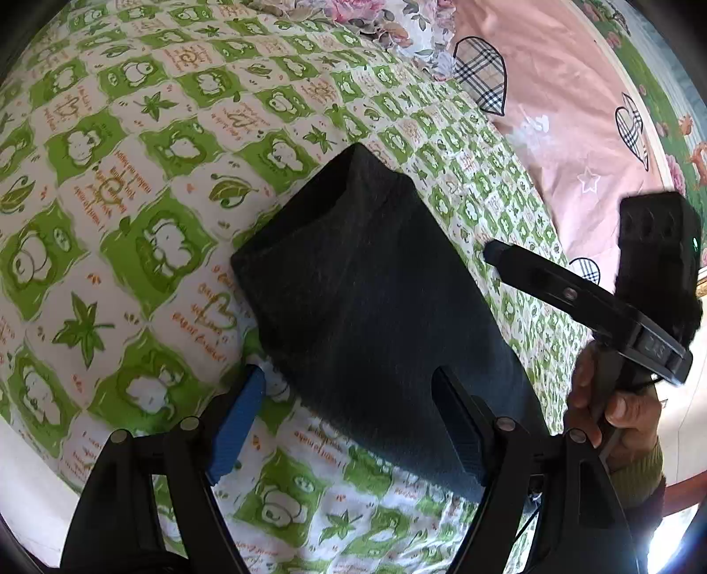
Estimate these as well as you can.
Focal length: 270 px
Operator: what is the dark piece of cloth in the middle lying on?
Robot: the green and white patterned cover
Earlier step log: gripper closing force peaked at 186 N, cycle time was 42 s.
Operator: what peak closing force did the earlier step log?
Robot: The peak closing force was 186 N.
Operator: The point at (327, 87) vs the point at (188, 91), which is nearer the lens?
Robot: the point at (188, 91)
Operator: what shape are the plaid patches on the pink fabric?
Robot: They're heart-shaped.
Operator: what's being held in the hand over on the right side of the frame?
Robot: a black handheld gripper device
